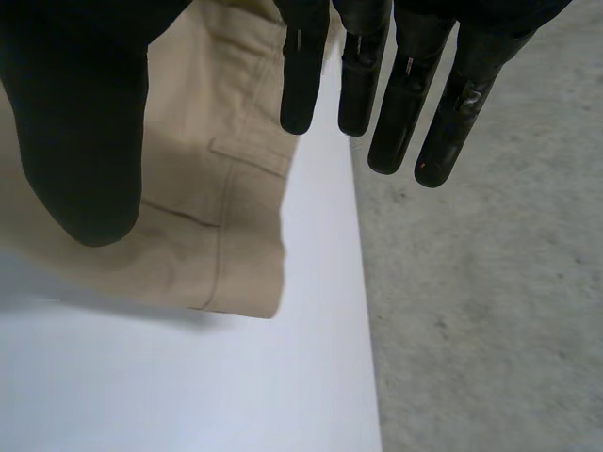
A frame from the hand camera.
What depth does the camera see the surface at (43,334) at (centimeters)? 18.9 centimeters
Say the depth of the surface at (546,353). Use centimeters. 46.9 centimeters
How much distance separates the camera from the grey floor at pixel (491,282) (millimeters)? 511 millimeters
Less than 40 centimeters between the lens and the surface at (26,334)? Yes
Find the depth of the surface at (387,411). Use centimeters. 55.2 centimeters
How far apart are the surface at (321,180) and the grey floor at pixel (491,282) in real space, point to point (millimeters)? 274 millimeters
